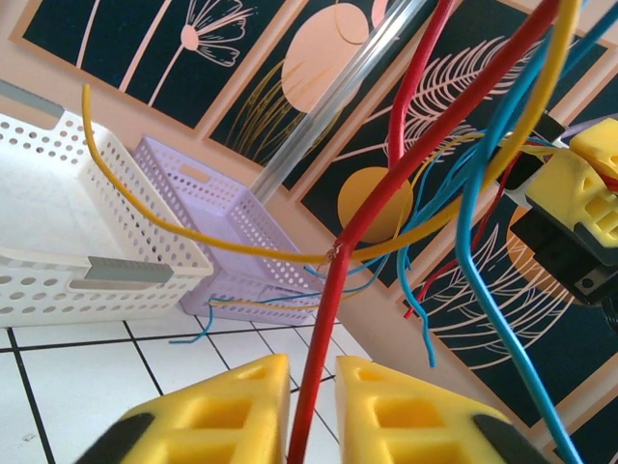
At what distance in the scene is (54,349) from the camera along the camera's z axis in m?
0.30

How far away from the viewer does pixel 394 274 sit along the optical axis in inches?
32.36

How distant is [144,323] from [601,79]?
848mm

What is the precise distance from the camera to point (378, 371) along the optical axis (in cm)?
8.1

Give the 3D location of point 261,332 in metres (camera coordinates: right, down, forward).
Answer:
(-0.065, 0.138, 0.540)

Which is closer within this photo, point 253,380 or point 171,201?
point 253,380

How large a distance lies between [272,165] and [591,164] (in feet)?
2.74

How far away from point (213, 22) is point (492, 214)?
62.0 cm

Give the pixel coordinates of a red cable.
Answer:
(425, 147)

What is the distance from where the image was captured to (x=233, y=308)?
1.610ft

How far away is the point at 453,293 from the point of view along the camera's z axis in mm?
761

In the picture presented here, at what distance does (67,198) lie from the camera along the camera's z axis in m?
0.47

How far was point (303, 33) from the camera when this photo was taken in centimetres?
77.0

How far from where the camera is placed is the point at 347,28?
836mm

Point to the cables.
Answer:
(331,290)

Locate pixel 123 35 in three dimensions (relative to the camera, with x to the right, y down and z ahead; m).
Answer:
(-0.274, -0.296, 0.563)

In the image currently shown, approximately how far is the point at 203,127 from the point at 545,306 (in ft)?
2.40

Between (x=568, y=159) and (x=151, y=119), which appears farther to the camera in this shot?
(x=151, y=119)

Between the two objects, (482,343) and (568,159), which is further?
(482,343)
